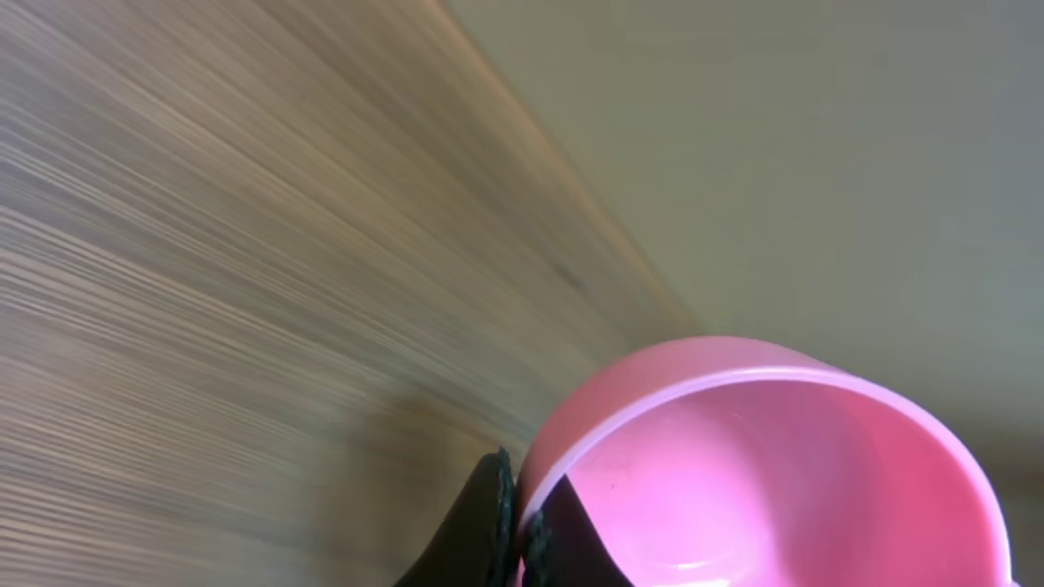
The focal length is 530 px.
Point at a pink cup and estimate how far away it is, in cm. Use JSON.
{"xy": [762, 473], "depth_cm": 10.7}
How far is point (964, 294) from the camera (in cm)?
46.0
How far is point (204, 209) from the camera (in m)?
0.24
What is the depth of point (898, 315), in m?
0.52
